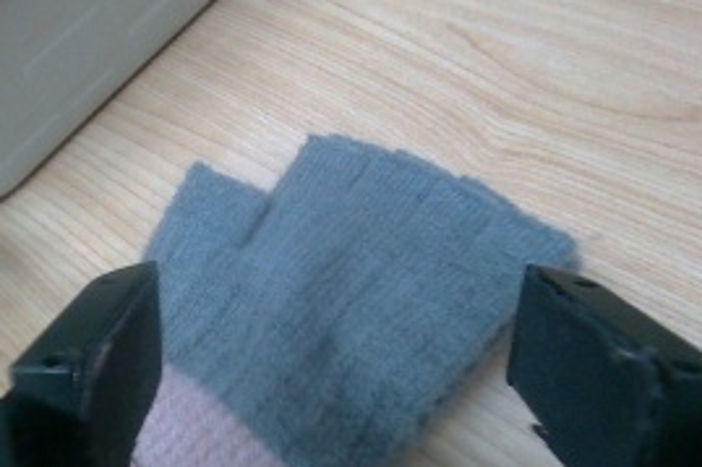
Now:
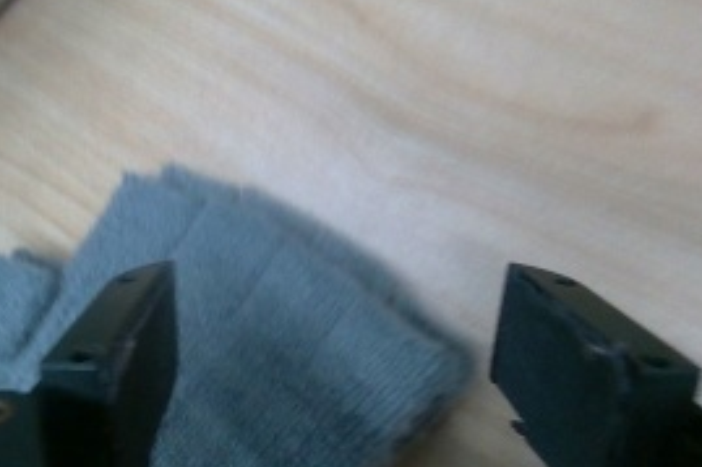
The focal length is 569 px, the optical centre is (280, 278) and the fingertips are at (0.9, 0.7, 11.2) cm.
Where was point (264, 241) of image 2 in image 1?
[425, 177]
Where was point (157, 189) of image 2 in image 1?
[337, 144]
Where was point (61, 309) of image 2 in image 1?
[274, 217]
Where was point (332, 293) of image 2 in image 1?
[480, 207]
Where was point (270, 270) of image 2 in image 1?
[432, 193]
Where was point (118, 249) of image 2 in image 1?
[312, 181]
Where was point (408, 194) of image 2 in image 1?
[516, 160]
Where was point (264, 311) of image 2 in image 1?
[427, 220]
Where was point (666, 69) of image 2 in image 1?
out of view
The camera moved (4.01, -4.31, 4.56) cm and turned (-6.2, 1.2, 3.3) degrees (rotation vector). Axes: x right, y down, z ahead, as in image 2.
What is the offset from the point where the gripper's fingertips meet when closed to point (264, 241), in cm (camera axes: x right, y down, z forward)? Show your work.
Same point in image 1: (425, 177)
Lens distortion: small
Without the rotation = (425, 177) rotated by (6.2, -1.2, -3.3) degrees = (408, 105)
Parallax in x = 408 - 264 = 144 px
Pixels from centre = 408 - 280 = 128 px
Depth = (focal length · move right - pixels from centre · move ahead) / parallax = (569 · 4.01 - 128 · 4.56) / 144 = (2281.69 - 583.68) / 144 = 1698.01 / 144 = 11.8 cm
Right of the camera = (x - centre x) · depth / focal length = (264 - 280) · 11.8 / 569 = -0.3 cm
Down from the camera = (y - centre y) · depth / focal length = (241 - 278) · 11.8 / 569 = -0.8 cm
Offset = (right, down, depth) - fingertips = (-0.3, -0.8, 11.8) - (0.9, 0.7, 11.2) = (-1.2, -1.5, 0.6) cm
If I closed now, would that point be between the fingertips? maybe
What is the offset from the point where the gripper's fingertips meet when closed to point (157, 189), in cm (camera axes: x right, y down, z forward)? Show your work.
Same point in image 1: (337, 144)
Lens distortion: small
Without the rotation = (337, 144) rotated by (6.2, -1.2, -3.3) degrees = (317, 75)
Parallax in x = 317 - 157 = 160 px
Pixels from centre = 317 - 280 = 37 px
Depth = (focal length · move right - pixels from centre · move ahead) / parallax = (569 · 4.01 - 37 · 4.56) / 160 = (2281.69 - 168.72) / 160 = 2112.97 / 160 = 13.2 cm
Right of the camera = (x - centre x) · depth / focal length = (157 - 280) · 13.2 / 569 = -2.9 cm
Down from the camera = (y - centre y) · depth / focal length = (189 - 278) · 13.2 / 569 = -2.1 cm
Offset = (right, down, depth) - fingertips = (-2.9, -2.1, 13.2) - (0.9, 0.7, 11.2) = (-3.8, -2.8, 2.0) cm
If I closed now, would that point be between the fingertips? no
